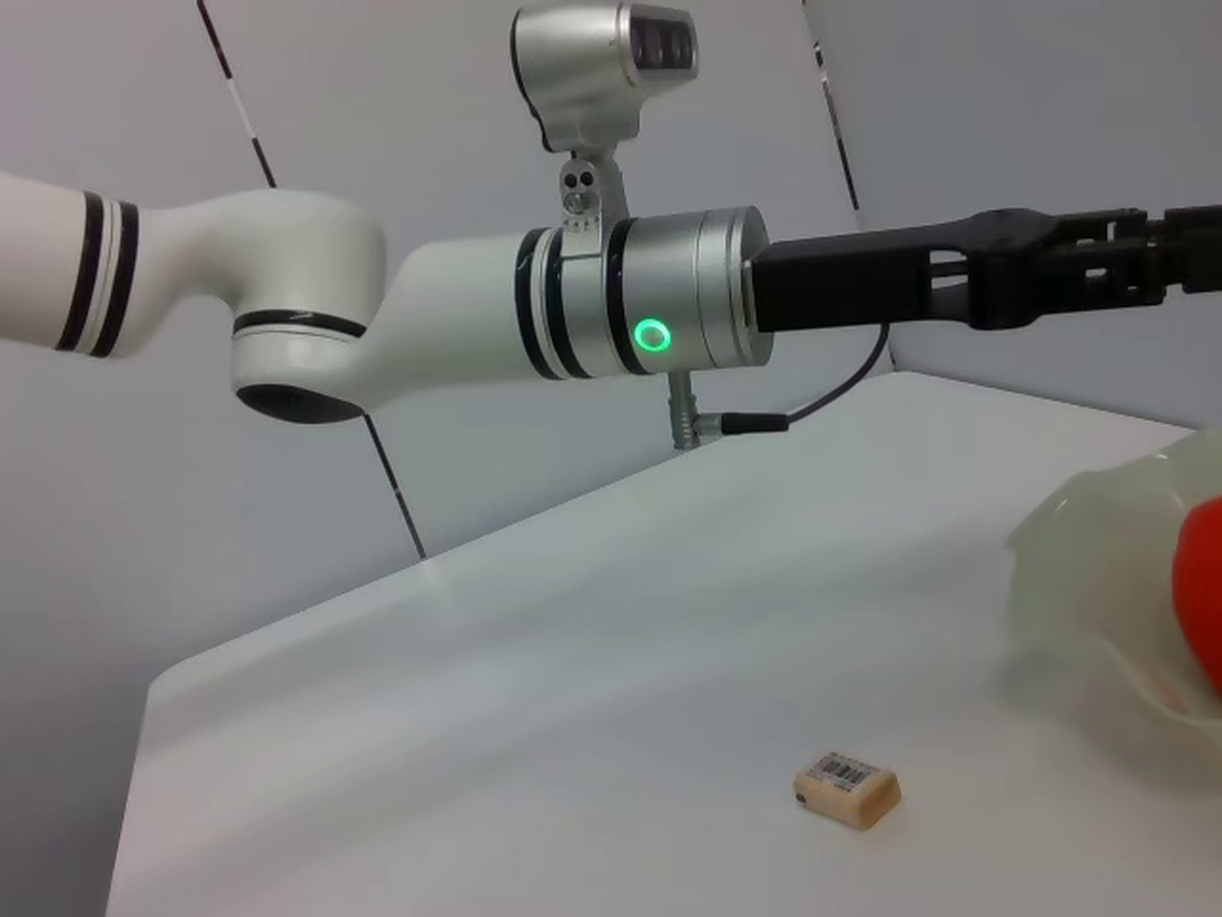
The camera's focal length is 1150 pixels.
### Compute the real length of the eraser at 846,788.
around 1.4 inches

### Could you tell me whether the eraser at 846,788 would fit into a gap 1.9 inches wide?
yes

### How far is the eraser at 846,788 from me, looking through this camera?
around 16.2 inches

